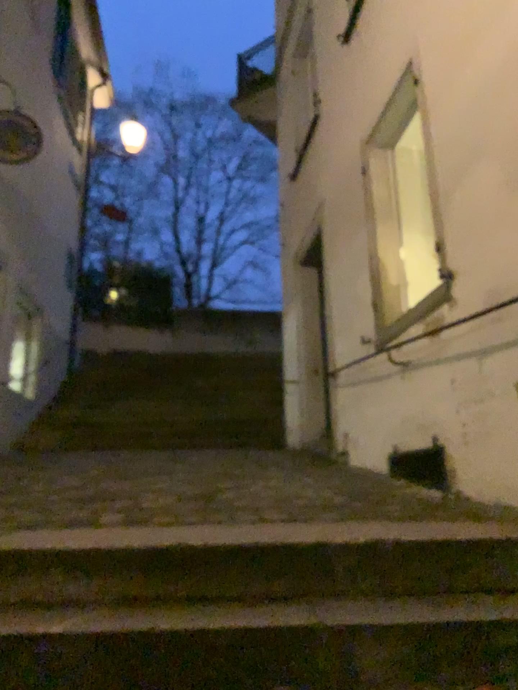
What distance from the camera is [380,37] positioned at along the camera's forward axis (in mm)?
4137

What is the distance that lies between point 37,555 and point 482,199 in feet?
7.71

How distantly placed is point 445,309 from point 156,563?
2010mm

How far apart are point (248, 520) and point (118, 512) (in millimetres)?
552

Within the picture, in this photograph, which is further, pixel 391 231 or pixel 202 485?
pixel 391 231

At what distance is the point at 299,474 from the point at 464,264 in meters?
1.68

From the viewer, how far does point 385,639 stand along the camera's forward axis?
1469 mm

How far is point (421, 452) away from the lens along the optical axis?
10.6 ft

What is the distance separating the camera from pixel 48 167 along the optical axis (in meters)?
3.46

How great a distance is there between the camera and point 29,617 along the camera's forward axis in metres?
1.59

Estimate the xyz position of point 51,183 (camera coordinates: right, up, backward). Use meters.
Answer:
(-1.23, 0.92, -3.48)

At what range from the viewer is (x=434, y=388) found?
3.10 metres

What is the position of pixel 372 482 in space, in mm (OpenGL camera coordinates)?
(649, -823, -3316)

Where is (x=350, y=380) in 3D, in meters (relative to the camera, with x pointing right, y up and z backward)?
(0.73, -0.34, -4.61)

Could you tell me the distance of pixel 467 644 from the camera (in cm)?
148

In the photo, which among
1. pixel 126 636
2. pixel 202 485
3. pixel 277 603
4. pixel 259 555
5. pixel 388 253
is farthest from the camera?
pixel 388 253

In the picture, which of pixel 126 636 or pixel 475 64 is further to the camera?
pixel 475 64

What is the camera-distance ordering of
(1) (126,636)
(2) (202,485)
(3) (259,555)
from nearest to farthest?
1. (1) (126,636)
2. (3) (259,555)
3. (2) (202,485)

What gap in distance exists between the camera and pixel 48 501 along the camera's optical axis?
103 inches

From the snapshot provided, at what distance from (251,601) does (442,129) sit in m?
2.57

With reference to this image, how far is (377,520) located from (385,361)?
1849mm

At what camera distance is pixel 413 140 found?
4.18 m

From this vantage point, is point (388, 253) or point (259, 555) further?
point (388, 253)
